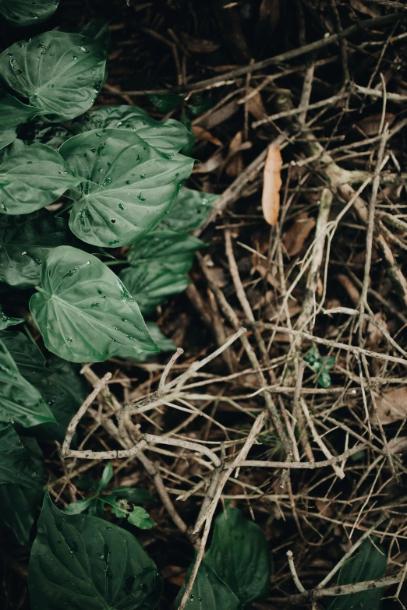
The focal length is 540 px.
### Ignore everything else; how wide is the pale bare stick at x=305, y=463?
approximately 0.8cm

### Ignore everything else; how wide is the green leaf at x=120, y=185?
approximately 14.7cm

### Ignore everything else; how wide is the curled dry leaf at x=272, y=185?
approximately 2.7cm

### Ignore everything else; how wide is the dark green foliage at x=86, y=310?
approximately 11.7cm

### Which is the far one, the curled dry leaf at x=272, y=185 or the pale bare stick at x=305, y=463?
the curled dry leaf

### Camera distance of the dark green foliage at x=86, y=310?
approximately 65.2cm

